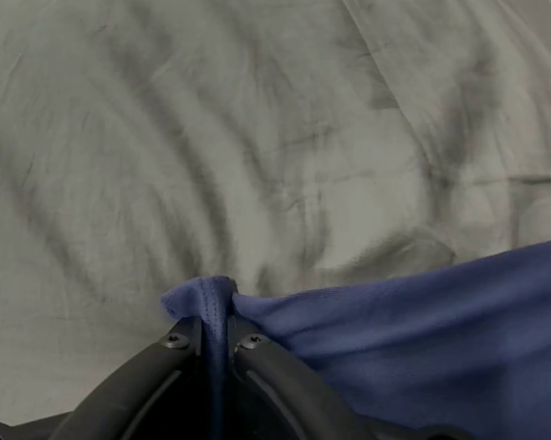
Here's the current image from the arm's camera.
i need the depth for the spot at pixel (196, 14)
Tell me briefly. -> Depth: 14.0 cm.
i need the depth for the spot at pixel (164, 53)
Tell me briefly. -> Depth: 12.6 cm.
i need the depth for the spot at pixel (380, 163)
Tell me briefly. -> Depth: 11.7 cm.
i need the depth for the spot at pixel (71, 423)
Tell me briefly. -> Depth: 4.9 cm.
i need the depth for the spot at pixel (143, 369)
Tell me briefly. -> Depth: 7.1 cm.
i need the depth for the spot at pixel (183, 28)
Tell me briefly. -> Depth: 13.4 cm.
